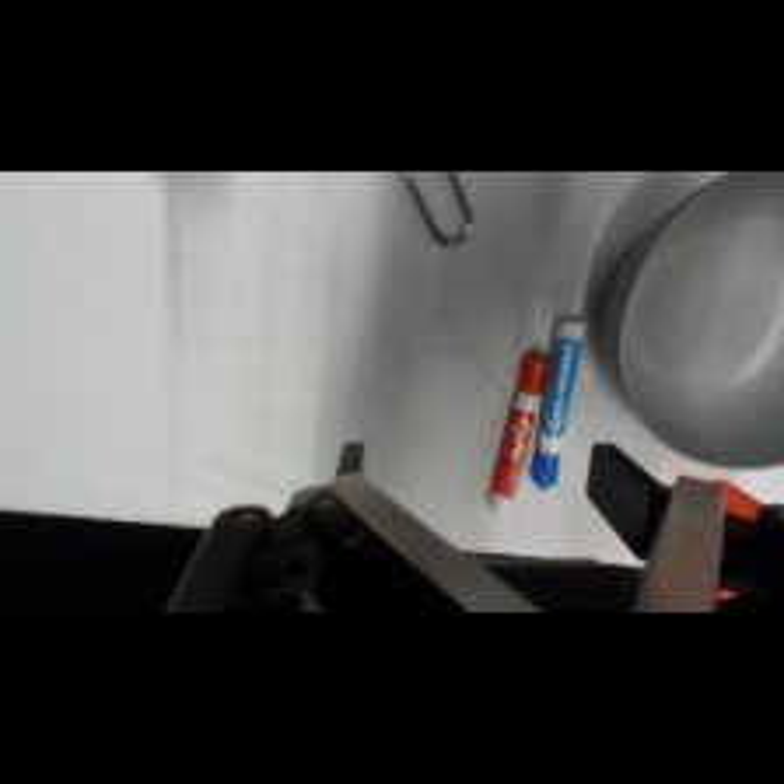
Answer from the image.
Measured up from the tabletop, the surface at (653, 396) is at 16 mm.
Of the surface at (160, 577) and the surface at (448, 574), the surface at (448, 574) is higher.
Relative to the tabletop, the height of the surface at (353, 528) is 211 mm.
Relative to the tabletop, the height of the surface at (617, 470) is 180 mm.
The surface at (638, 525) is 193 mm above the tabletop.
